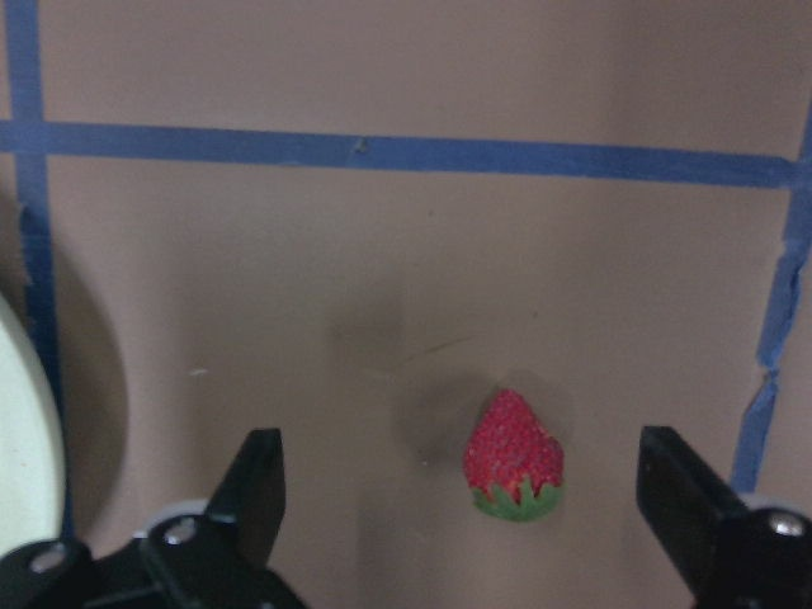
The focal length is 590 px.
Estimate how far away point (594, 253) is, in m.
0.190
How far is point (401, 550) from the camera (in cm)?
21.5
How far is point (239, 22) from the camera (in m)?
0.173
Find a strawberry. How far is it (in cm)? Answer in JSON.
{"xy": [514, 459], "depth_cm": 18.3}
